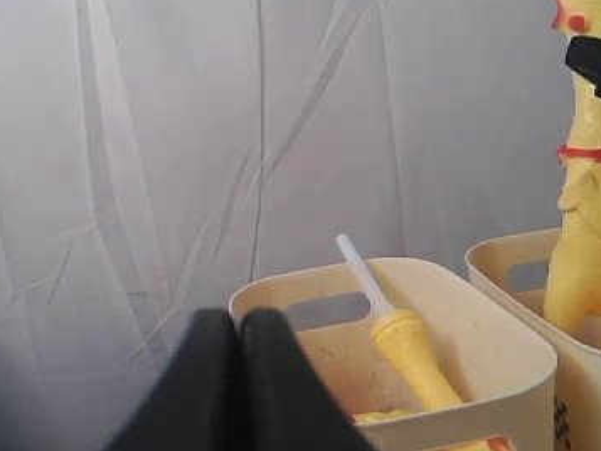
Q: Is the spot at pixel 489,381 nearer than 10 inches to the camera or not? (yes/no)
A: No.
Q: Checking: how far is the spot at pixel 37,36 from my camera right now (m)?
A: About 0.765 meters.
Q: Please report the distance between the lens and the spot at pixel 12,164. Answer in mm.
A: About 800 millimeters.
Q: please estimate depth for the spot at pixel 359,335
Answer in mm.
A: About 733 millimeters.
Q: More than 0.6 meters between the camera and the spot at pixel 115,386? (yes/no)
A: Yes.
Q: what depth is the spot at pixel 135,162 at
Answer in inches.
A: About 32.4 inches.
